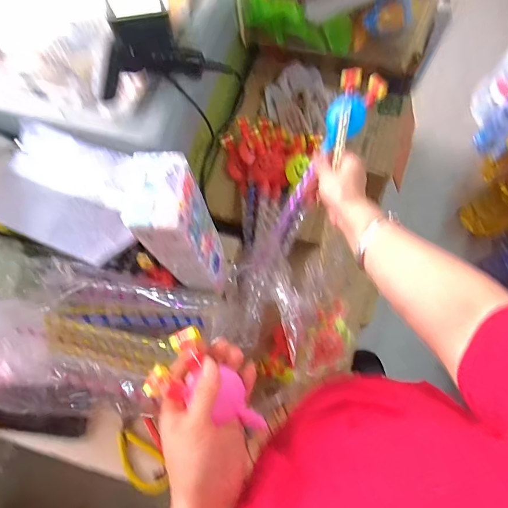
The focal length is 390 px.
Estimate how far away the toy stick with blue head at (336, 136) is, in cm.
58.7
